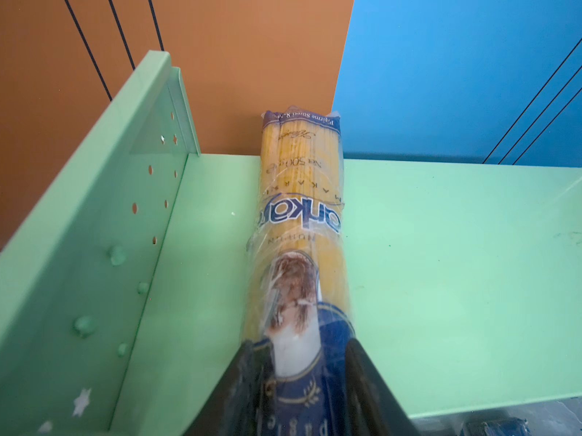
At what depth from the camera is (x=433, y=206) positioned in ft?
0.705

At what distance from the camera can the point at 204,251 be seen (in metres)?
0.171

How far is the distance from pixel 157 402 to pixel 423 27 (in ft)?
1.301

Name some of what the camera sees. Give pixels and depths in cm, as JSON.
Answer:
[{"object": "blue-and-yellow spaghetti bag", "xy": [302, 196], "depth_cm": 16.1}]

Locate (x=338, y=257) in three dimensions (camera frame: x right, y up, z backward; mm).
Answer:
(28, -22, -143)

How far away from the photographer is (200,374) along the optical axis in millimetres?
127

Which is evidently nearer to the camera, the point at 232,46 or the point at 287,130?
the point at 287,130

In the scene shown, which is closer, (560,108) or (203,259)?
(203,259)

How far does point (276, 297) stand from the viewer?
4.68 inches

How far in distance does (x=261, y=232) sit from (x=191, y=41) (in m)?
0.236

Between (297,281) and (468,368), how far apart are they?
113mm

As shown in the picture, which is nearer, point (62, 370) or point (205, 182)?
point (62, 370)

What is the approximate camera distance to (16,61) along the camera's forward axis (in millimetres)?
264

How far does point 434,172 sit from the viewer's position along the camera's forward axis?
0.245 metres

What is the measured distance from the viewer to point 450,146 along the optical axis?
41.5 cm

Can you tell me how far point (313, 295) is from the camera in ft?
0.392

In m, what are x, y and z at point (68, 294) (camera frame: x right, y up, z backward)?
(-0.077, -0.025, -0.088)

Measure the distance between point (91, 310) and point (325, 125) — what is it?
0.660 ft
